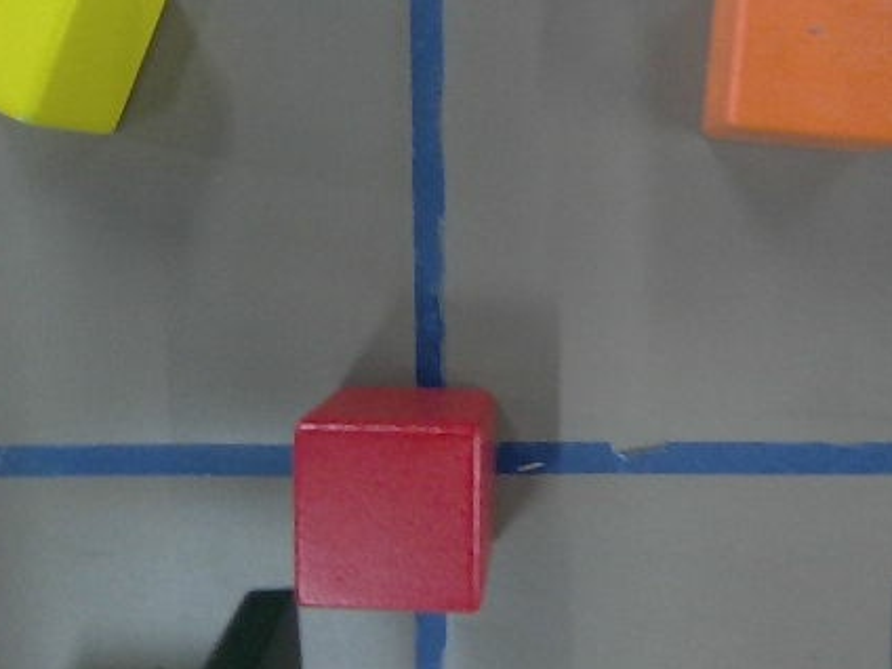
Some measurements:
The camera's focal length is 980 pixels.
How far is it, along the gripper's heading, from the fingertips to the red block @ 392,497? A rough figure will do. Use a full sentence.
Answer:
Only counting the approach direction, the red block @ 392,497 is forward of the fingertip plane by 9 cm.
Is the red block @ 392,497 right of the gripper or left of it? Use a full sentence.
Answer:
Compared with the jaws, the red block @ 392,497 is off to the left.
